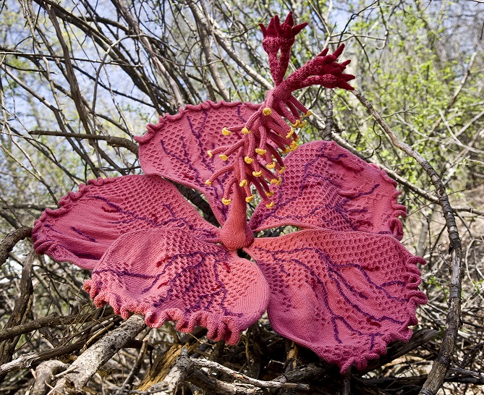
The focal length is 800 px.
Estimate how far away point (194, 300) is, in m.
1.808
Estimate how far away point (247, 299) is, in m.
1.830
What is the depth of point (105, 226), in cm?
210.9
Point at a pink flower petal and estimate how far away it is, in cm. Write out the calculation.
Position in the image: (180, 283)
Opposite edges: (96, 266), (267, 301)
Apparent size = sqrt((267 - 96)^2 + (301 - 266)^2) = 175 px
Actual size ≈ 40.0 cm
Distance = focal length * actual size / apparent size = 800 * 40.0 / 175 = 182.9 cm
